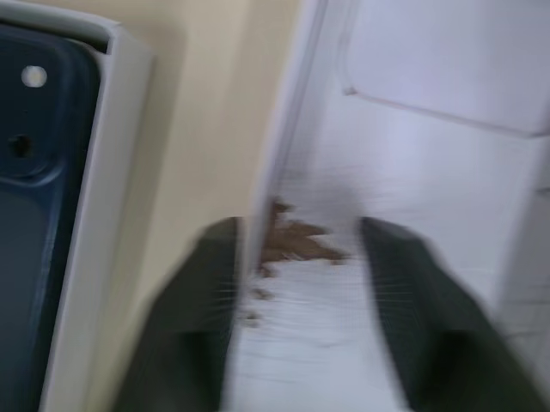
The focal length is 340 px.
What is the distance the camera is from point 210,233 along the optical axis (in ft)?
0.303

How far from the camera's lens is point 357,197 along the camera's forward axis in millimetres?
108

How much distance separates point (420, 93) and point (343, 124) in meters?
0.024

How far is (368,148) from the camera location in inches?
4.20

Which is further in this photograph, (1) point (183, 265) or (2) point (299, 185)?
(2) point (299, 185)

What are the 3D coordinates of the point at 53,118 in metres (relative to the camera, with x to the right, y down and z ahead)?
(-0.055, -0.022, 0.086)

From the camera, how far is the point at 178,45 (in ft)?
0.349

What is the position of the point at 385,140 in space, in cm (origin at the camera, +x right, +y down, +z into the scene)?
(3.6, -2.0, 10.6)

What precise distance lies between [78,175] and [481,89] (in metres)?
0.117

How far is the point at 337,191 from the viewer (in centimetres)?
10.8

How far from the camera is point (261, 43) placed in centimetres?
10.2

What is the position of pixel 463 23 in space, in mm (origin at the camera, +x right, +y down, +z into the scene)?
(55, -52, 95)

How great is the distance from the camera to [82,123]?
0.089m

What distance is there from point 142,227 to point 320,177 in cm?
6.2

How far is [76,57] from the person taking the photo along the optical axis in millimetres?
86

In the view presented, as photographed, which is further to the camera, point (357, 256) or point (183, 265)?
point (357, 256)

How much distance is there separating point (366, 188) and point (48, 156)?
91 millimetres

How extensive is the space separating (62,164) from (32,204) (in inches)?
0.61

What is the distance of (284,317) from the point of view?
4.37 inches
